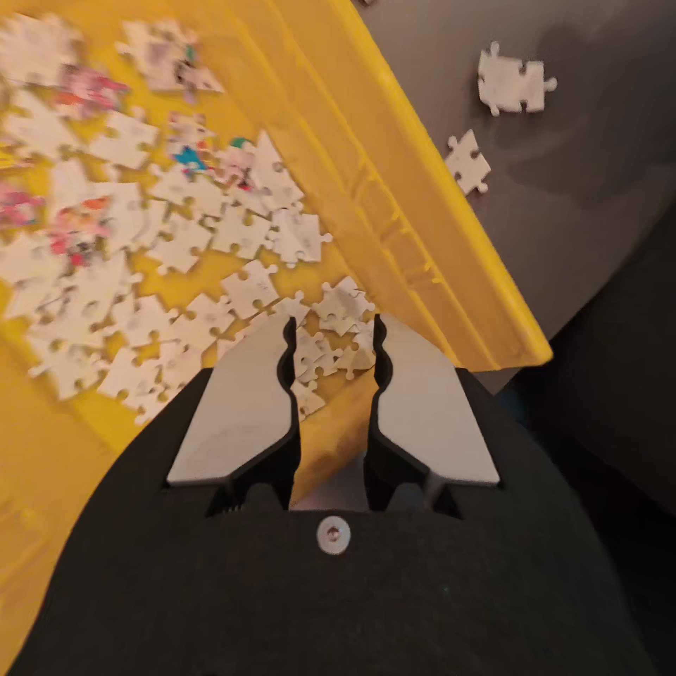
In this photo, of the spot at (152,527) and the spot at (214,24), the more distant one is the spot at (214,24).
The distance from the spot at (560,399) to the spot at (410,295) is 8 inches.
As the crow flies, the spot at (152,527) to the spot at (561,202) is 11 inches.
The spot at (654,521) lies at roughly 8 inches from the camera.
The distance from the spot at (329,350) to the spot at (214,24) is 7 inches.
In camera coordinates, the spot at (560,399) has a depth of 10 inches.
